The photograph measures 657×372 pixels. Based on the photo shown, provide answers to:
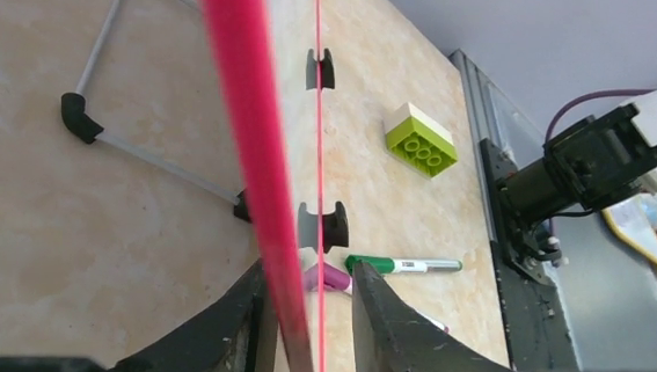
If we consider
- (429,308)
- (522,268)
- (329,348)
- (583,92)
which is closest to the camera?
(329,348)

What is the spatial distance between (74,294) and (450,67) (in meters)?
0.63

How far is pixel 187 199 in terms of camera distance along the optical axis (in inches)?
10.38

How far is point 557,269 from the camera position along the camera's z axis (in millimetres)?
603

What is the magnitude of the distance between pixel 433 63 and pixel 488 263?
1.012 ft

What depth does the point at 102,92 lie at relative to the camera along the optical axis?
10.27 inches

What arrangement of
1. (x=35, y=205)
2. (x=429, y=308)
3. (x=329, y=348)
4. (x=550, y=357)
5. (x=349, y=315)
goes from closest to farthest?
(x=35, y=205), (x=329, y=348), (x=349, y=315), (x=429, y=308), (x=550, y=357)

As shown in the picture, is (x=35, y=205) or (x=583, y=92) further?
(x=583, y=92)

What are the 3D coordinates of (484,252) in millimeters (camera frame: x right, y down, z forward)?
(153, 65, 494)

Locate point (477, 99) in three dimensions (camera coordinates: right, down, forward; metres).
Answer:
(0.216, -0.125, 0.739)

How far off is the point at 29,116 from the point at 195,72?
11.9cm

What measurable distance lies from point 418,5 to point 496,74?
18.0 cm

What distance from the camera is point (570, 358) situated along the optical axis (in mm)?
490

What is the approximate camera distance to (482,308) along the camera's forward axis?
0.43m

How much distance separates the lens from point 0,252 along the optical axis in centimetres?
18.5

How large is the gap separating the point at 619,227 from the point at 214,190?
0.84 m

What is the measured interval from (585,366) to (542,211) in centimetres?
16.7

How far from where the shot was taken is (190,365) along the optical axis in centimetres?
7.3

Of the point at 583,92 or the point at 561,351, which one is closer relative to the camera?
the point at 561,351

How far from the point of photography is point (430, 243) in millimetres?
426

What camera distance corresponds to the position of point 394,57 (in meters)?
0.59

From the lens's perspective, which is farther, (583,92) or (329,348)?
(583,92)

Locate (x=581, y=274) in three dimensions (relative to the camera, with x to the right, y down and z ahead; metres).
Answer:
(0.330, 0.116, 0.657)
